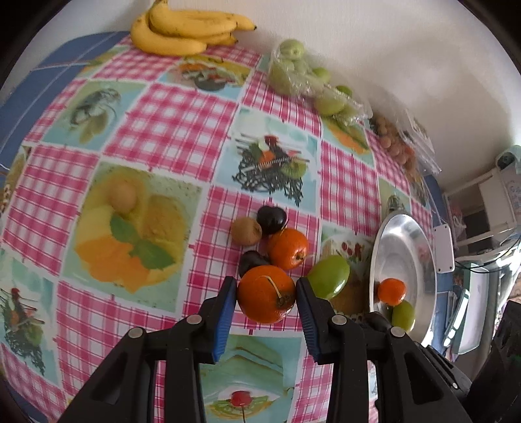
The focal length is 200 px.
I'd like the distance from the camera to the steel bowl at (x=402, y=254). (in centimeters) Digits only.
28.0
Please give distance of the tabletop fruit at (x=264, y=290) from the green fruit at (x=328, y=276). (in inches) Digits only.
3.5
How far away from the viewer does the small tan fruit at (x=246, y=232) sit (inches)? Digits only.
6.3
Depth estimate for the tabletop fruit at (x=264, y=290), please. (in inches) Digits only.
4.2
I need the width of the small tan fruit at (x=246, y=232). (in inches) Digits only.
1.0
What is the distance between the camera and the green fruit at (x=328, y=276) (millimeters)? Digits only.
172
